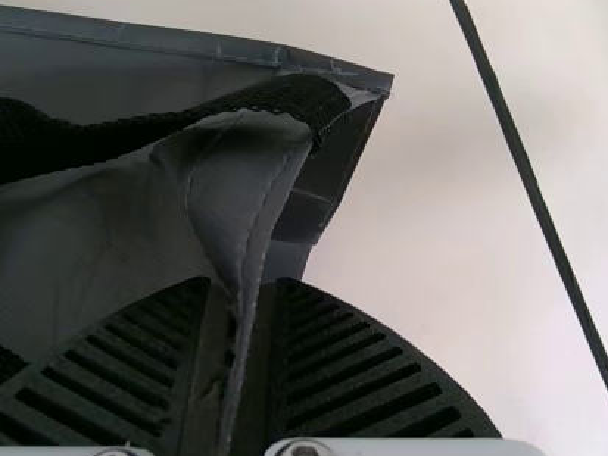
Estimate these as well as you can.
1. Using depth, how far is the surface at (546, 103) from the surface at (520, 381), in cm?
About 26.1 cm.
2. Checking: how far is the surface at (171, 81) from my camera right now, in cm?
33.2 cm, roughly.
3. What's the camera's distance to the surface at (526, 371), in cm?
Its depth is about 46.1 cm.
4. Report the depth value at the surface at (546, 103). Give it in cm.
Close to 54.7 cm.
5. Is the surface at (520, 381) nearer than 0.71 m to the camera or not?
yes
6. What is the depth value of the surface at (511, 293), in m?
Looks like 0.473 m.
